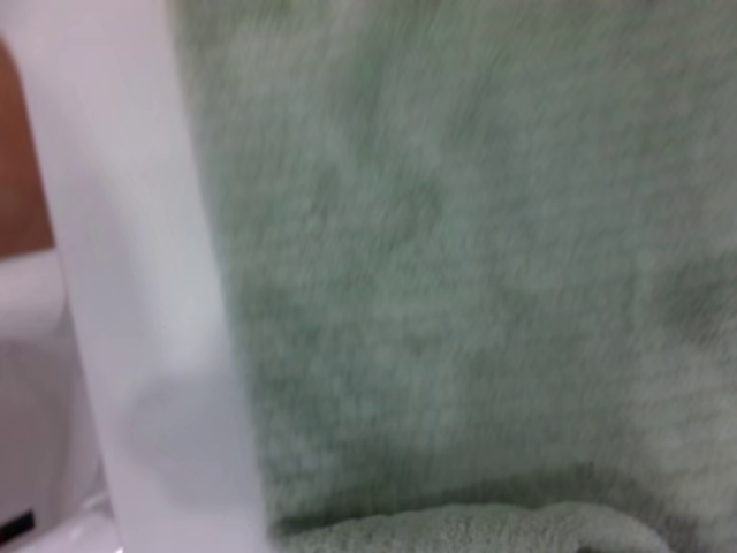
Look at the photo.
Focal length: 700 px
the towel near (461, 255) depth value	0.250 meters.
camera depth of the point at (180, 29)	0.261 meters.
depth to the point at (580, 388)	0.245 meters.
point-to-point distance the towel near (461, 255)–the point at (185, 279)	0.103 meters.
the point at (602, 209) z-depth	0.246 meters.
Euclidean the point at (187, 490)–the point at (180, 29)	0.172 meters.
